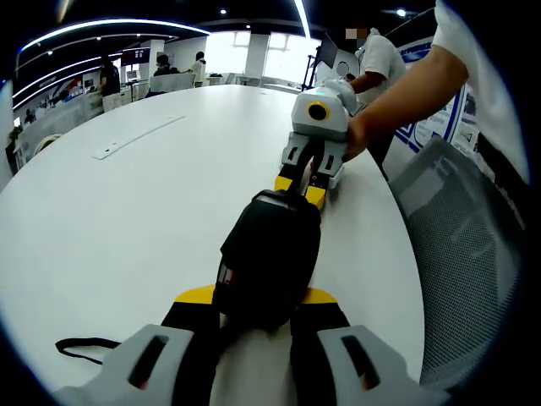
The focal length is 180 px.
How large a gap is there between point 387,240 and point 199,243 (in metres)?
0.240

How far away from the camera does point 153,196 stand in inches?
7.52

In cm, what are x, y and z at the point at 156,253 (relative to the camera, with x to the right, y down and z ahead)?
(-9.9, 4.3, 14.0)

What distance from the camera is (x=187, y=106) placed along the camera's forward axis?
546 mm

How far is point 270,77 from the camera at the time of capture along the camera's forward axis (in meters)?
4.500

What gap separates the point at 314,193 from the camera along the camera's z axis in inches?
7.54

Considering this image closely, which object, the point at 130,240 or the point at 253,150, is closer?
the point at 130,240

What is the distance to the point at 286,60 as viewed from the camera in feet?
13.437

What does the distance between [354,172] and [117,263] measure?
0.416 m

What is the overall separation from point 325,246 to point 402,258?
0.127 m

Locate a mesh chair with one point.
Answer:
(473, 254)

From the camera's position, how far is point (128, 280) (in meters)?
0.112

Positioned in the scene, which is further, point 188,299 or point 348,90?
point 348,90

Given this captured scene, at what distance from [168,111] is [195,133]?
282mm

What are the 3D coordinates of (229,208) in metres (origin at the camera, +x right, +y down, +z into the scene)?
(-0.038, 0.001, 0.200)

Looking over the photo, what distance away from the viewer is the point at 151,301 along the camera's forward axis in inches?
4.19

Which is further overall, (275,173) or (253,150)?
(253,150)

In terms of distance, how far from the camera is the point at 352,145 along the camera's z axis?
244mm
